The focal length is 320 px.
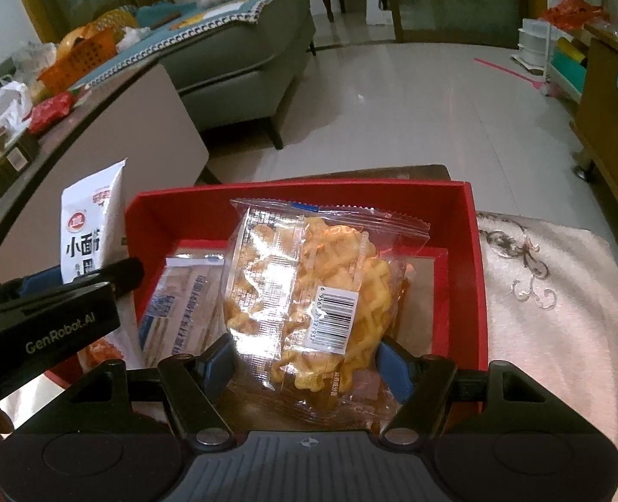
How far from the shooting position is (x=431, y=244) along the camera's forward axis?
0.230 metres

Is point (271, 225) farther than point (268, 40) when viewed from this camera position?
No

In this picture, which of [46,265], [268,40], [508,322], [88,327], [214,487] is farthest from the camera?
[268,40]

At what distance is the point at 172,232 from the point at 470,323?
0.873ft

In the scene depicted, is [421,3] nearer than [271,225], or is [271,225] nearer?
[271,225]

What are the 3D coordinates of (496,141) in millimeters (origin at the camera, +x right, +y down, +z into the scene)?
(488, -293, 699)

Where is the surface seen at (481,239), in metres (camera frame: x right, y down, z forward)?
(0.142, -0.011, 0.236)

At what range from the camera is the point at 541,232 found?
0.226m

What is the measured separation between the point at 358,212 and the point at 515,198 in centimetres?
61.7

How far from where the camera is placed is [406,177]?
1.095ft

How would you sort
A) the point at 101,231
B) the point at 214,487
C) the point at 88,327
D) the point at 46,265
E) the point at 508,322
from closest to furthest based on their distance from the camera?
the point at 214,487 < the point at 88,327 < the point at 101,231 < the point at 508,322 < the point at 46,265

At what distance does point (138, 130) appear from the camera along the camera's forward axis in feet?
1.578

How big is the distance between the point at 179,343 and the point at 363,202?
0.162 metres

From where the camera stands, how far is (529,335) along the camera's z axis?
0.575 ft

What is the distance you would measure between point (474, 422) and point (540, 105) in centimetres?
115.2

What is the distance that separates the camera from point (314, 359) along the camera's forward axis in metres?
0.115

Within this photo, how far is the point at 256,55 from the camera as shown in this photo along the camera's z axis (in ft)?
2.004

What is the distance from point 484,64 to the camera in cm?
101.4

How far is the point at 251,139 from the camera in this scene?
919mm

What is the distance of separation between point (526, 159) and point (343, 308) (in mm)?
785

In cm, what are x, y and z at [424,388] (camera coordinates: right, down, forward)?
(3.0, 3.5, 7.3)

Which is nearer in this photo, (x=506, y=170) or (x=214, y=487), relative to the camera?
(x=214, y=487)

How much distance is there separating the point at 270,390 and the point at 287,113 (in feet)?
3.291
